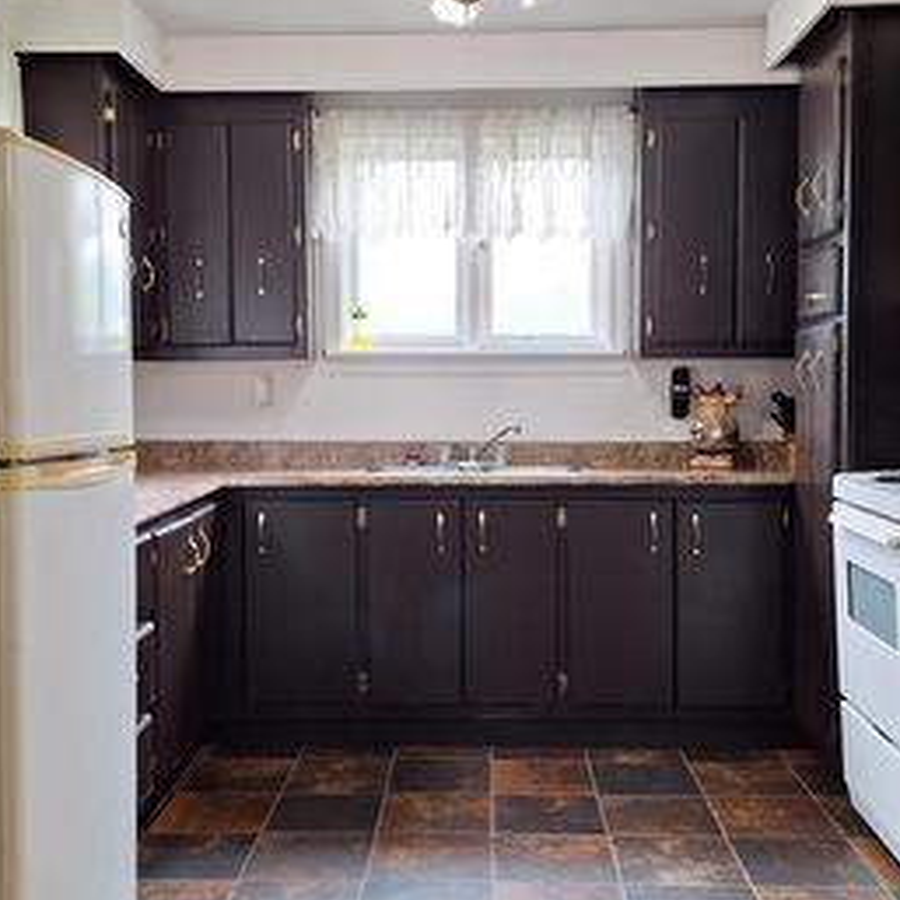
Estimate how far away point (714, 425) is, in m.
4.39
